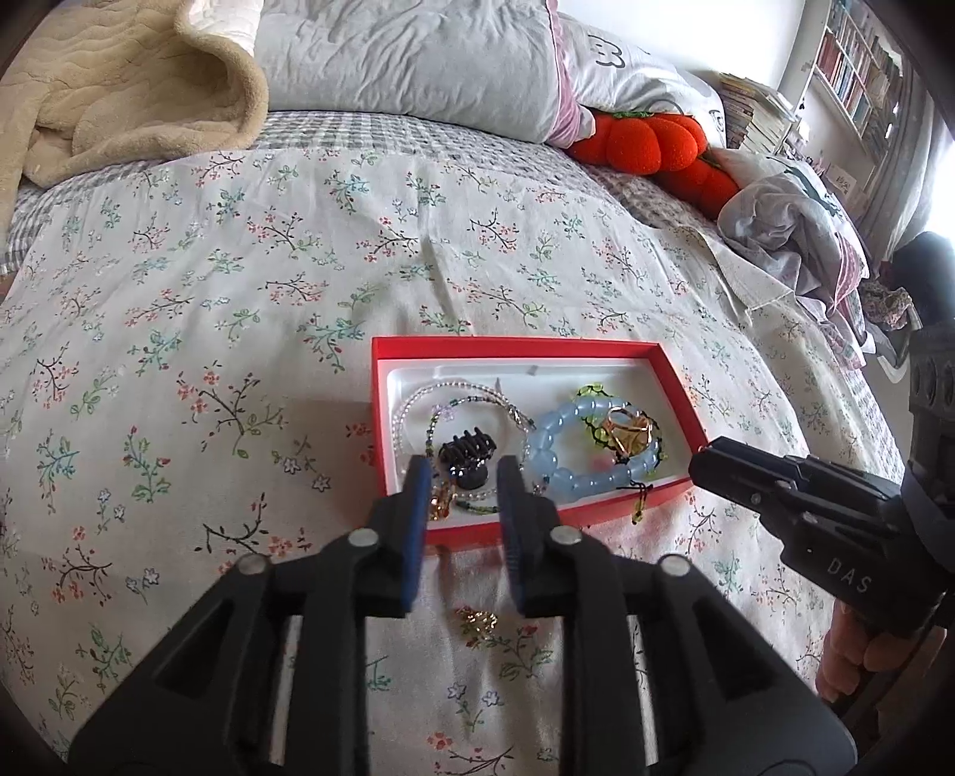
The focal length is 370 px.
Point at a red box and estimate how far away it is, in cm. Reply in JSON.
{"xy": [393, 354], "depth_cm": 17.4}
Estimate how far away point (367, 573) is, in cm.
6.7
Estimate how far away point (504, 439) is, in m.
0.175
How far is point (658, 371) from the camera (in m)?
0.210
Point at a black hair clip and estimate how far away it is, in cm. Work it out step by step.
Pixel: (465, 456)
Edges: (449, 474), (494, 443)
Span in the image = √((494 - 449)² + (474 - 443)²) = 55 px
Real span ≈ 2.3 cm
Distance = focal length · real span / span in the image = 370 · 2.3 / 55 = 15.5 cm
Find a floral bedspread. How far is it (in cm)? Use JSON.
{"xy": [190, 316], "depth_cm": 20.7}
